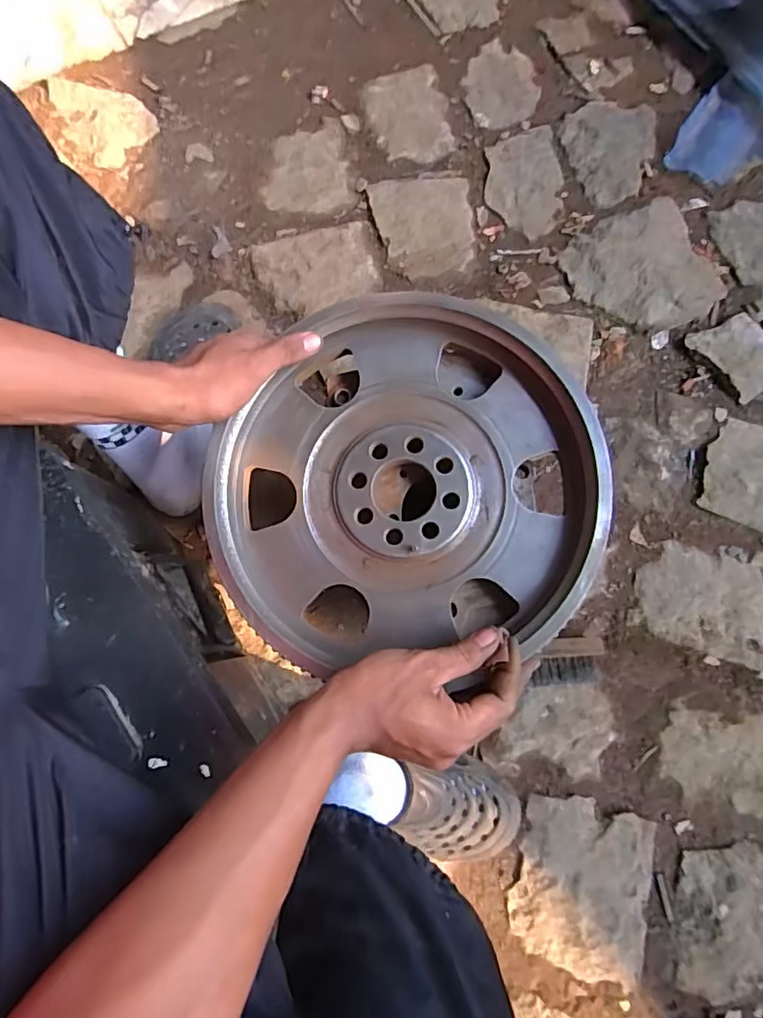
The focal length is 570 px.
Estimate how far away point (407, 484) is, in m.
0.42
